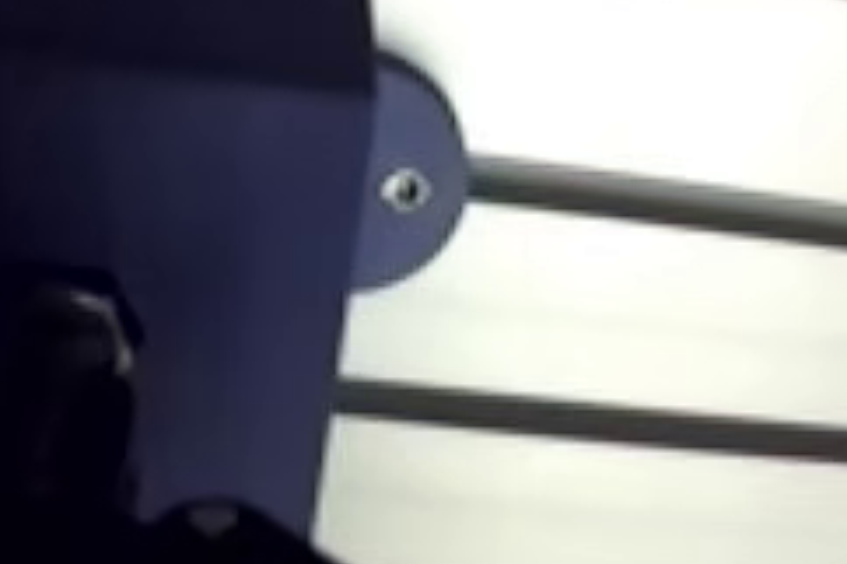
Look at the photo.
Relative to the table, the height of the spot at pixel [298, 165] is 70mm.
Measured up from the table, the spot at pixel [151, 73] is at 68mm.
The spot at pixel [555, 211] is 0mm above the table.
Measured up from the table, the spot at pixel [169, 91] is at 69mm.
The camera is 226mm above the table.
